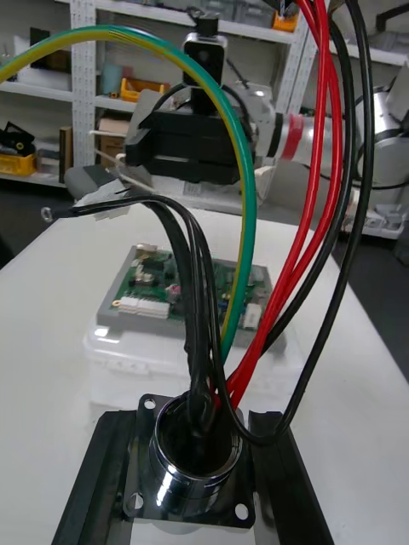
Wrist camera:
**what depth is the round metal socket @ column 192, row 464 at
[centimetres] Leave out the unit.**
8.8

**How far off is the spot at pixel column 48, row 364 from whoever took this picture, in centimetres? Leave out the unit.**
45.9

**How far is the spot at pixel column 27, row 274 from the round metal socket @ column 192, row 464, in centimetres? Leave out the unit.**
63.7

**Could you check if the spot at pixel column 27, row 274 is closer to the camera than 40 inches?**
Yes.

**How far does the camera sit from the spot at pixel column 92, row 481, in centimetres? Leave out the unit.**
8.1

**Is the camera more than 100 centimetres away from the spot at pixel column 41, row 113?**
Yes.

